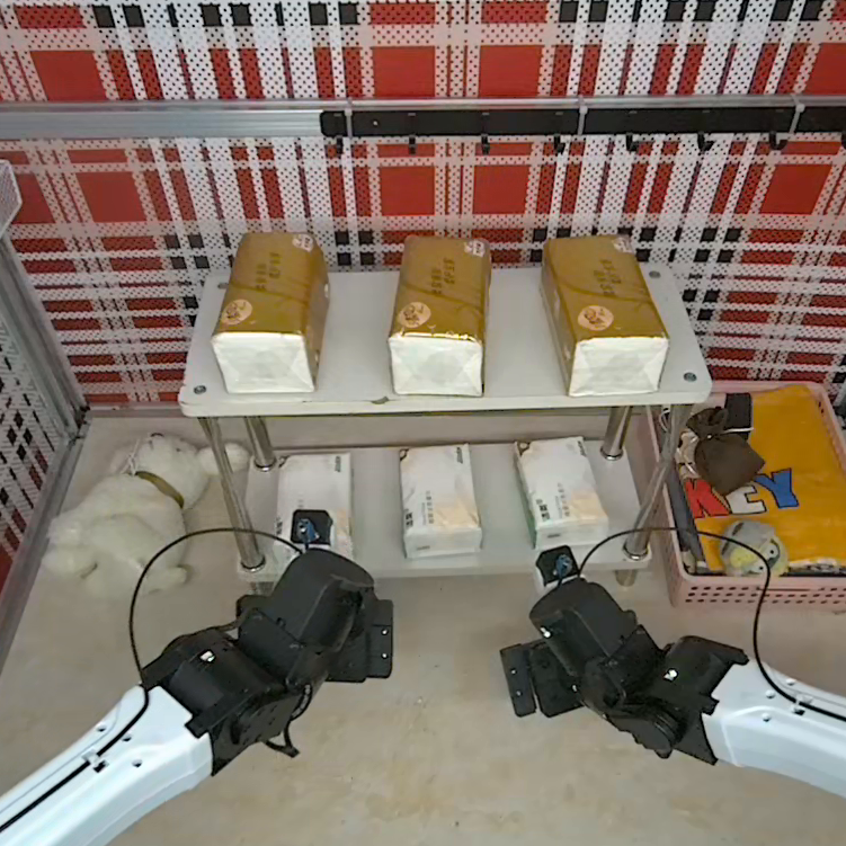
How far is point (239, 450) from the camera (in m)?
1.094
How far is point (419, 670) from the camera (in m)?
0.971
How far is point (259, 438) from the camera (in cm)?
104.7
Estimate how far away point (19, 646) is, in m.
1.011
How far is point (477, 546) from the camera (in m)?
0.981
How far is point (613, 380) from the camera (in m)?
0.742
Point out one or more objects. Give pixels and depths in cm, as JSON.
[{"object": "yellow printed cloth", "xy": [804, 488], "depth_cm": 103.4}, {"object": "pink plastic basket", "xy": [764, 505], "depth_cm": 102.3}, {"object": "brown plush toy in basket", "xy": [726, 460], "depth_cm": 104.4}]
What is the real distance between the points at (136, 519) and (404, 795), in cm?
45.0
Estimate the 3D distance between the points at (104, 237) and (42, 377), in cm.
24.3
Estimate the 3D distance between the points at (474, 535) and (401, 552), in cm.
9.0
